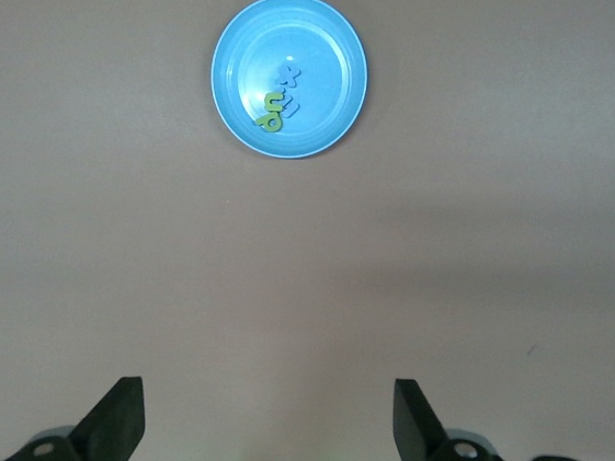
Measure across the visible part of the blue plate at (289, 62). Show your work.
Actual span: about 19.8 cm
Opposite edges: (212, 76), (366, 76)
Span in pixels = 366 - 212 = 154 px
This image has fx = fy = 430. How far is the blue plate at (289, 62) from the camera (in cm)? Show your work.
Distance = focal length * actual span / span in pixels = 430 * 19.8 / 154 = 55.3 cm
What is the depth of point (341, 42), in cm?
53.9
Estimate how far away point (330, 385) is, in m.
0.650
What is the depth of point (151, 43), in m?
0.559
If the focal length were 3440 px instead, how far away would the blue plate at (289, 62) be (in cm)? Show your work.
Distance = focal length * actual span / span in pixels = 3440 * 19.8 / 154 = 442.3 cm
